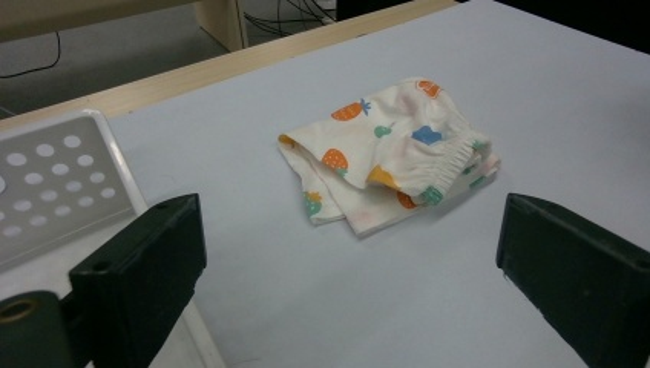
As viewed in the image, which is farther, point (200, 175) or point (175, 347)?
point (200, 175)

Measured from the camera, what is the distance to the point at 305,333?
0.635 feet

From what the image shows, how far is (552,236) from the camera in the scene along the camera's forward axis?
70 mm

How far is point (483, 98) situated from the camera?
369mm

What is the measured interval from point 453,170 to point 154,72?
1.784 m

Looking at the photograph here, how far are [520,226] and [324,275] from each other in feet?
0.512

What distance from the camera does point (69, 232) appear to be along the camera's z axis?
235mm

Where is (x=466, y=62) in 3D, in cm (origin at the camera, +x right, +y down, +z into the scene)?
(18.5, -15.6, 42.5)

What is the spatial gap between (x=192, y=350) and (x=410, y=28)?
48.8 cm

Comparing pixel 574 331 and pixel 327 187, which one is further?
pixel 327 187

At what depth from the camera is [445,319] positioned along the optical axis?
0.661 ft

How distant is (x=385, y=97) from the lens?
322 millimetres

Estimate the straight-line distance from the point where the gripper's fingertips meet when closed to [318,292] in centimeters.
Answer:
11.8

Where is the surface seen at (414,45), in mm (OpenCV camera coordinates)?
(125, -189, 453)

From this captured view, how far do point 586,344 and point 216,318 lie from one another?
0.602ft

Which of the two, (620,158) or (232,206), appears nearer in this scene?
(232,206)

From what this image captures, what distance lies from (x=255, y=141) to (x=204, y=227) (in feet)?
0.332

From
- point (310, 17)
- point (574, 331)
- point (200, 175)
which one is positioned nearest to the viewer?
point (574, 331)

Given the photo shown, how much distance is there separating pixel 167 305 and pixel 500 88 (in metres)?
0.417

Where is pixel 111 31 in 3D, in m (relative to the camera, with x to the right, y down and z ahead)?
(-1.264, -0.906, 1.960)

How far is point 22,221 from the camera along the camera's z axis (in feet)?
0.701

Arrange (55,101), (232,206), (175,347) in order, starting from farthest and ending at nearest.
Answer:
(55,101) > (232,206) > (175,347)

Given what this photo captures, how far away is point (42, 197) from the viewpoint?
213 mm

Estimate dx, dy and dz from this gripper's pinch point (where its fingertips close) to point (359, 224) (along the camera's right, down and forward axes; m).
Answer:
(0.016, 0.024, 0.135)

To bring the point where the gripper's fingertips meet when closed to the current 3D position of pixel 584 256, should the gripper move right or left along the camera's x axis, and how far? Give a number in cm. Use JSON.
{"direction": "right", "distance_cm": 3.9}

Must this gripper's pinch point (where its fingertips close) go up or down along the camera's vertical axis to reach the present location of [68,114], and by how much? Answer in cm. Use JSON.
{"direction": "up", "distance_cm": 4.9}

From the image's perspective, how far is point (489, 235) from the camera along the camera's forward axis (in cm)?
24.5
